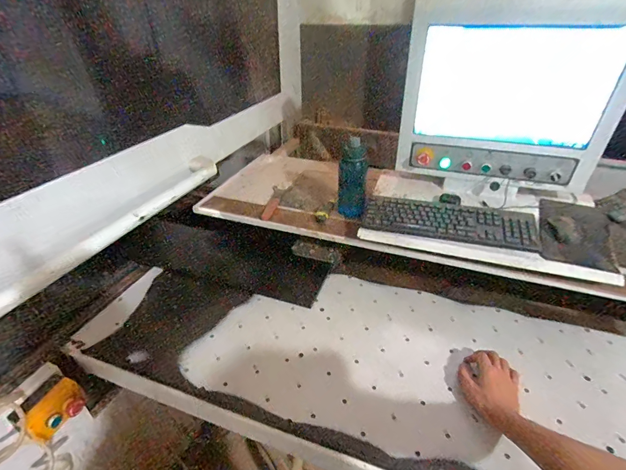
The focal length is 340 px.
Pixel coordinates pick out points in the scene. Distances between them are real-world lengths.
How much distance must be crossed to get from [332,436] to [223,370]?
273 mm

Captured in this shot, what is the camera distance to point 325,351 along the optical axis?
2.631 ft

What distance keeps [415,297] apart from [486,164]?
417 mm

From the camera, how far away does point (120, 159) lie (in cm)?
117.2

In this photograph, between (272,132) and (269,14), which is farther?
(272,132)

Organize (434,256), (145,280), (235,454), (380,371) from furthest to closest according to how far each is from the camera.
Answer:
1. (235,454)
2. (145,280)
3. (434,256)
4. (380,371)

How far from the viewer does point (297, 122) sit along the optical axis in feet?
5.324

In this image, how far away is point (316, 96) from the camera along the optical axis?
164.5 cm

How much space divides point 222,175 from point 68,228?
2.392 feet

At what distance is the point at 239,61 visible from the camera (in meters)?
1.176

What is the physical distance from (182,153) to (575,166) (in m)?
1.243

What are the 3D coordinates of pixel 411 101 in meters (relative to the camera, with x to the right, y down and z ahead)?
(0.266, -0.363, 0.928)

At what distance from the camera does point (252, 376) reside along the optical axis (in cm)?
74.7

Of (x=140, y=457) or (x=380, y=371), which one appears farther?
(x=140, y=457)

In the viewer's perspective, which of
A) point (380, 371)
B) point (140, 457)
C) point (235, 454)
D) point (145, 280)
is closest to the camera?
point (380, 371)

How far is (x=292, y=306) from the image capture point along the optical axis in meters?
0.903

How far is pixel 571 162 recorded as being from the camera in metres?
0.893

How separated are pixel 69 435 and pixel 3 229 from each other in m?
0.536

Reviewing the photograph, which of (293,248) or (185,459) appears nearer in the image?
(293,248)

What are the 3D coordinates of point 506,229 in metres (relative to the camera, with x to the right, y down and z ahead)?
(0.500, -0.014, 0.882)

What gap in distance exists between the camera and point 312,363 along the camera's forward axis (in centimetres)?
77.7

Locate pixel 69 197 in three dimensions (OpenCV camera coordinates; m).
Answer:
(-0.759, -0.116, 1.069)

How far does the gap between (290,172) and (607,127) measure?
924 mm
